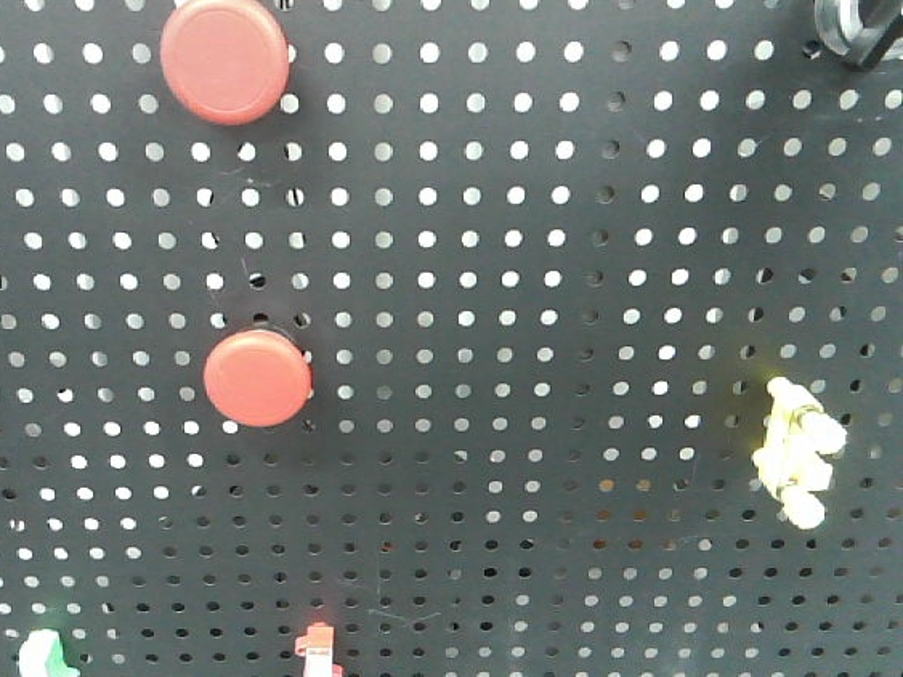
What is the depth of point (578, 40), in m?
0.261
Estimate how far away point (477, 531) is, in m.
0.348
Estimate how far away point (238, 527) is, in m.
0.344
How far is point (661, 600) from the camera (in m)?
0.367
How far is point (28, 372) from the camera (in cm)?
31.2
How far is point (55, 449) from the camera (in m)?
0.327
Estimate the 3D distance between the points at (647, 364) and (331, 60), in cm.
16.6
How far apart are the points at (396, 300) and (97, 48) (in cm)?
13.3
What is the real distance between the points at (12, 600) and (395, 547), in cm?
17.8
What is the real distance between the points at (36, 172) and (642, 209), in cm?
21.6
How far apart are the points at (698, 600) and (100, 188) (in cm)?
31.2
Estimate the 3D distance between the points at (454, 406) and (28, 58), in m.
0.196
